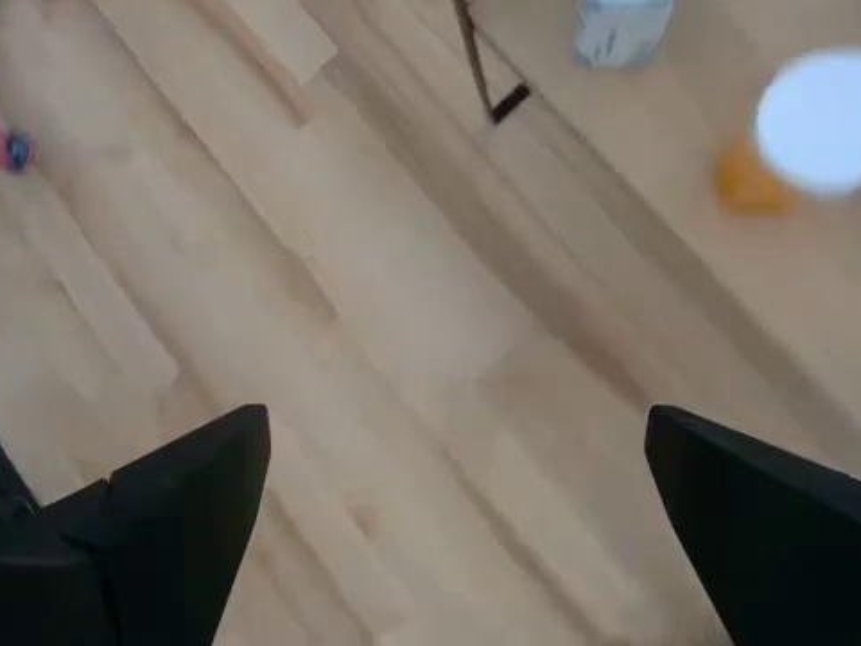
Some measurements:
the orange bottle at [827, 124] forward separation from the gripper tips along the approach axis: 0.11 metres.
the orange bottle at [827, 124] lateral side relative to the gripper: Right.
